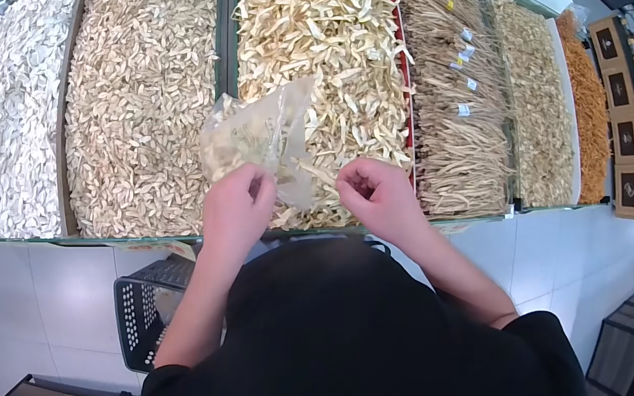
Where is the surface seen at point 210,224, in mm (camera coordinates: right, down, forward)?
(-129, 32, 369)

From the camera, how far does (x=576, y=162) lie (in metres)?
0.876

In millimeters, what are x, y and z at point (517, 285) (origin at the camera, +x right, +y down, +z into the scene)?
(1485, 611, 1908)

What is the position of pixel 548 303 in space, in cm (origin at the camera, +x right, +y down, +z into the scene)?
(196.3, 83.2, 199.4)

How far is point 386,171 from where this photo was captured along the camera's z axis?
1.196 ft

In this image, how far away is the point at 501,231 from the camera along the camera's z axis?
1776 mm

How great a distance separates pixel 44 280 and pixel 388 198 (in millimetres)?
1775

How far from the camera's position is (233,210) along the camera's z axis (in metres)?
0.359

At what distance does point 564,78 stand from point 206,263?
49.94 inches

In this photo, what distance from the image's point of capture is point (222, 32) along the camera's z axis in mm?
663

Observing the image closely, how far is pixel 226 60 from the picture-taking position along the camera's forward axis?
67.4cm

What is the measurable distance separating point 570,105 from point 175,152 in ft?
4.216

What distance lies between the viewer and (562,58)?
813mm

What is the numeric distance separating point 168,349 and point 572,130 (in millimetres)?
1349

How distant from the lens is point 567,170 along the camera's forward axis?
0.862 m

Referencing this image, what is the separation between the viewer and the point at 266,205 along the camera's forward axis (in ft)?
1.254
